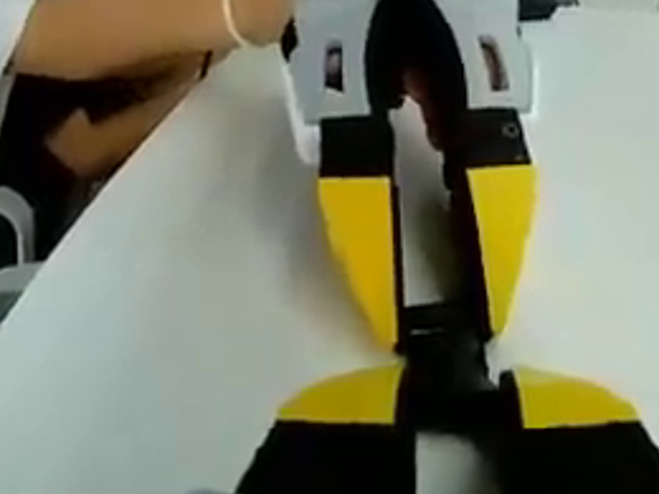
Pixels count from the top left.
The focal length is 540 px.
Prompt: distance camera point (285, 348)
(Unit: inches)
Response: About 6.1 in from the camera.

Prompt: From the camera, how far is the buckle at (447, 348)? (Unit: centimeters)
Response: 14.0 cm.

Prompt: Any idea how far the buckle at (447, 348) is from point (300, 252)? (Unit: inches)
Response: Around 2.8 in, point to point.

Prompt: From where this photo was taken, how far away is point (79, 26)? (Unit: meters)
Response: I'd estimate 0.335 m.

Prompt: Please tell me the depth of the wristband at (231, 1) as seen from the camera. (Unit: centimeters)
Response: It's about 28.1 cm away.

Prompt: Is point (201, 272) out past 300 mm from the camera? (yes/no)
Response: no

